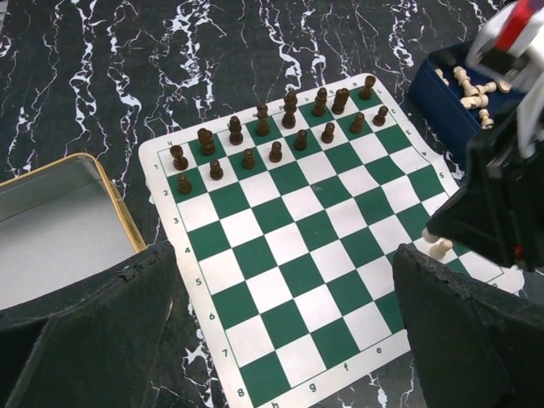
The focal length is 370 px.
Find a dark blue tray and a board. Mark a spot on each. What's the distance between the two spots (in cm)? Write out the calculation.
Dark blue tray: pixel (454, 122), depth ≈ 44.3 cm
Board: pixel (286, 233), depth ≈ 40.0 cm
Gap in the image plane ≈ 24.1 cm
Depth gap = 44.3 - 40.0 = 4.3 cm
Straight-line distance = sqrt(gap in the image plane^2 + depth gap^2) = sqrt(24.1^2 + 4.3^2) = 24.5 cm
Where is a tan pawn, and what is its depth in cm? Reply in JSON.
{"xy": [459, 72], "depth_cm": 51.0}
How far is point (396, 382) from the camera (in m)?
0.344
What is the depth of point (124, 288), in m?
0.102
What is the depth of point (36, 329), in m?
0.067
